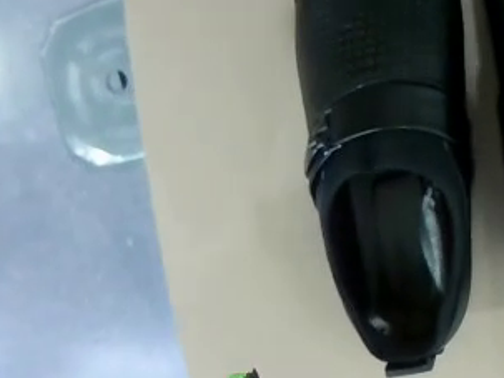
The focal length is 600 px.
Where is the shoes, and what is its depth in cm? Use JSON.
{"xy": [388, 80], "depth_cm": 26.2}
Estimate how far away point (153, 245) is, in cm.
145.1
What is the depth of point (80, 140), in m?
0.94
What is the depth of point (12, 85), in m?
1.38
